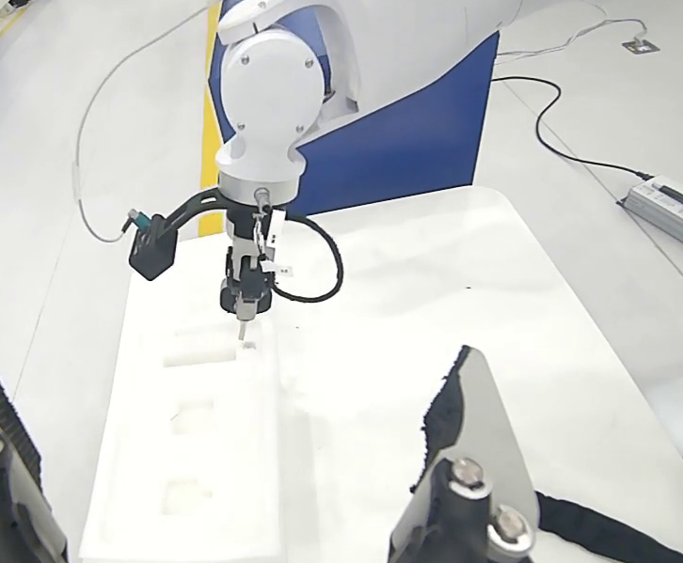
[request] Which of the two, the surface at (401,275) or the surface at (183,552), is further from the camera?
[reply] The surface at (401,275).
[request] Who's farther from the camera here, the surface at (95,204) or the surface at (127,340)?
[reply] The surface at (95,204).
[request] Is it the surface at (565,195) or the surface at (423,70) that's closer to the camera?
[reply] The surface at (423,70).
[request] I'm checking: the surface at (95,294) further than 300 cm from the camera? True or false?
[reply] False.
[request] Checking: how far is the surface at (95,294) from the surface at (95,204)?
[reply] About 60.9 cm.
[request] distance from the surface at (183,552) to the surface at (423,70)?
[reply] About 45.4 cm.
